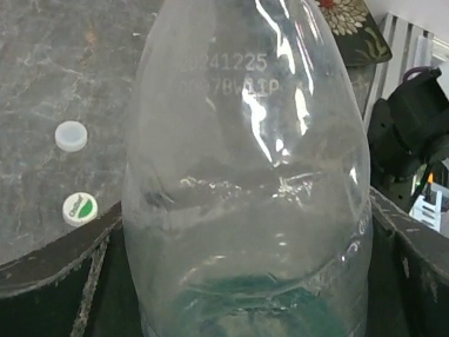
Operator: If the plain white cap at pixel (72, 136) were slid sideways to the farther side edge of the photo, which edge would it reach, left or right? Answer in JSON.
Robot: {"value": "right"}
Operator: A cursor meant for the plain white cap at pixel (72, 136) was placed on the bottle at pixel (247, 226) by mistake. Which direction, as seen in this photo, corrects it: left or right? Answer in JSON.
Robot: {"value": "left"}
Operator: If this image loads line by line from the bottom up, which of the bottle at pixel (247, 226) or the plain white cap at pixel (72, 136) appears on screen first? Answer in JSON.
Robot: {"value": "the bottle"}
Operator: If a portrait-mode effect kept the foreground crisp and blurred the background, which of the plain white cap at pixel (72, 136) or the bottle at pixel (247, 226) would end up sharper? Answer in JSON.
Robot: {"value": "the bottle"}
